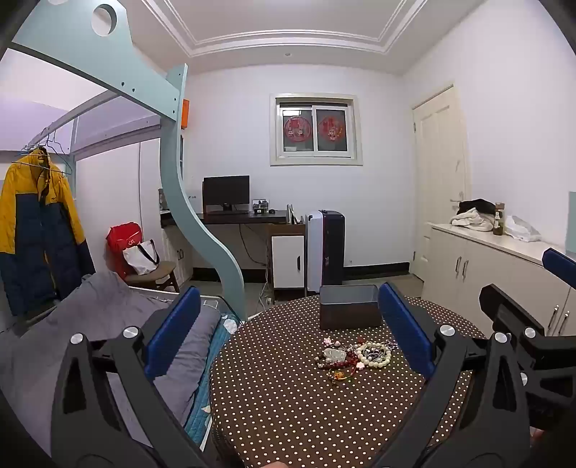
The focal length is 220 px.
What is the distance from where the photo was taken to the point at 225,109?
7.345 ft

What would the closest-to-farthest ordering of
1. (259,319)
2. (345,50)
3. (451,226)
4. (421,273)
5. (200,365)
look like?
(259,319)
(200,365)
(451,226)
(345,50)
(421,273)

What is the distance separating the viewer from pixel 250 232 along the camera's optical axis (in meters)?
2.41

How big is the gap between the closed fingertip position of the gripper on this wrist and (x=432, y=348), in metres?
0.09

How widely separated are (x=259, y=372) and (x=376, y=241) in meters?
2.38

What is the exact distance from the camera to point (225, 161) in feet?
7.57

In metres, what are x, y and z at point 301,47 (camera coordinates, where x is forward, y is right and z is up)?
(1.807, 0.134, 1.847)

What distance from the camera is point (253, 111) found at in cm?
225.4

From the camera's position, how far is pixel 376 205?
2.39 metres

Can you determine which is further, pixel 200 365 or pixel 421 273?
pixel 421 273

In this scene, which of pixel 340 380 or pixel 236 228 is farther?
pixel 236 228

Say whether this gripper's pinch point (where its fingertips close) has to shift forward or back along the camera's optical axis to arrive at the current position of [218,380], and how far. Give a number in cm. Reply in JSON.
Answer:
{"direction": "forward", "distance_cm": 15.4}

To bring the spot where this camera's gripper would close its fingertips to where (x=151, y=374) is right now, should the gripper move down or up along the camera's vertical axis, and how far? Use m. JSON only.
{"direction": "down", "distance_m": 0.022}

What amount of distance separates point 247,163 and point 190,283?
148.0 cm

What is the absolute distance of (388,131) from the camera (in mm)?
2270

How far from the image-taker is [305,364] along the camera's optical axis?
33.3 cm

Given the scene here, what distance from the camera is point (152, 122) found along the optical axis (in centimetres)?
80.9

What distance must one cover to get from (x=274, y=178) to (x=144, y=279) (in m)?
1.62

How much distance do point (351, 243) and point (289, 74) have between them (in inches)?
82.72

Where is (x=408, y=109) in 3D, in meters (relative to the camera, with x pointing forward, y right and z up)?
(2.214, 1.473, 1.401)

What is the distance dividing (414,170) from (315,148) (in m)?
1.22

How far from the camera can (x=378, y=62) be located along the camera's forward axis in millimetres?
1974

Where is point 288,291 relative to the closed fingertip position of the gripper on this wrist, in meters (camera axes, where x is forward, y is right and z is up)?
(1.893, -0.002, -0.609)

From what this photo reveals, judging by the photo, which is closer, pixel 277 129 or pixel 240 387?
pixel 240 387

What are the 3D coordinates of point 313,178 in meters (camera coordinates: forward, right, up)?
(2.359, 0.265, 0.478)

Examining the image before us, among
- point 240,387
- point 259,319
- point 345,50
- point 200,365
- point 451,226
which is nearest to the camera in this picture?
point 240,387

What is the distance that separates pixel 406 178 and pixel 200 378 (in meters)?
2.65
